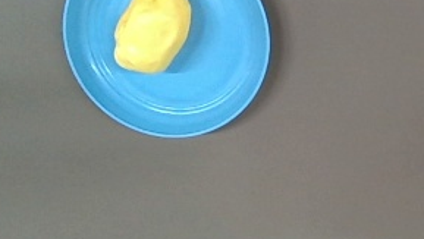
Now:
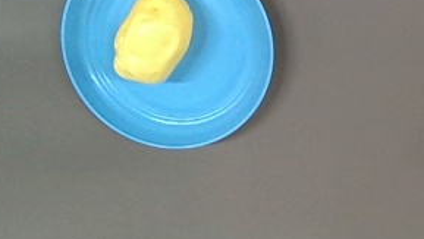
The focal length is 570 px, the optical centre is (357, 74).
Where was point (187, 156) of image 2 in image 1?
[185, 145]
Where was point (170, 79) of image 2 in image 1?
[169, 70]
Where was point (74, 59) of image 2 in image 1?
[75, 50]
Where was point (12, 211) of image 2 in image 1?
[14, 202]
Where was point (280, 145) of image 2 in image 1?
[277, 134]
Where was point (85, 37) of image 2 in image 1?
[86, 29]
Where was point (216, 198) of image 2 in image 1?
[214, 187]
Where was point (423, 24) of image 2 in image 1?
[415, 13]
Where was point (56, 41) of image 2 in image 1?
[58, 33]
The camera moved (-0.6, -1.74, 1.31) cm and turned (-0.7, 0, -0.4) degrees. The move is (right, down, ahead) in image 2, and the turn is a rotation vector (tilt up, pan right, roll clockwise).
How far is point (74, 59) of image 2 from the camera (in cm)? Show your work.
Match in image 1: (75, 50)
Lens distortion: small
Without the rotation = (75, 50) rotated by (0.7, 0, 0.4) degrees = (75, 41)
Shift in y = 41 - 59 = -18 px
Pixels from centre = 41 - 74 = -33 px
Depth = (focal length * move down - pixels from centre * move ahead) / shift = (570 * (-1.74) - (-33) * 1.31) / (-18) = (-991.8 - (-43.23)) / (-18) = -948.57 / (-18) = 52.7 cm
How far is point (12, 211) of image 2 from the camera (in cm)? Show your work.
Match in image 1: (14, 202)
Lens distortion: small
Without the rotation = (14, 202) rotated by (0.7, 0, 0.4) degrees = (14, 192)
Shift in y = 192 - 211 = -19 px
Pixels from centre = 192 - 74 = 118 px
Depth = (focal length * move down - pixels from centre * move ahead) / shift = (570 * (-1.74) - 118 * 1.31) / (-19) = (-991.8 - 154.58) / (-19) = -1146.38 / (-19) = 60.3 cm
